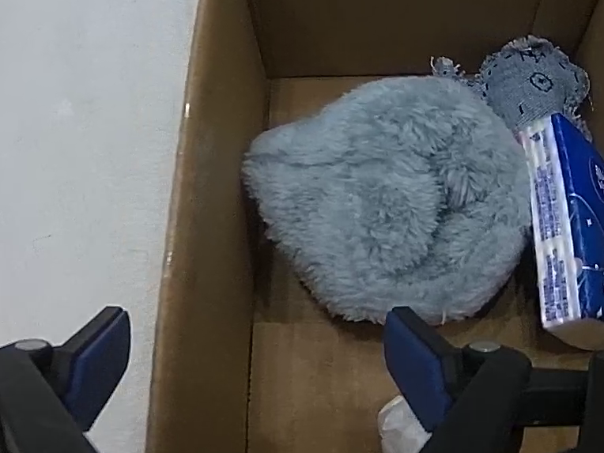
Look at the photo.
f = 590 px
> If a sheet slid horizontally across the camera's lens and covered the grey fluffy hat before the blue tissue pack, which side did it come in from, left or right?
left
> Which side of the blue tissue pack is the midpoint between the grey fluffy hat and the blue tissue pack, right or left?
left
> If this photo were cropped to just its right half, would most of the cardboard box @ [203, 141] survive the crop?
no
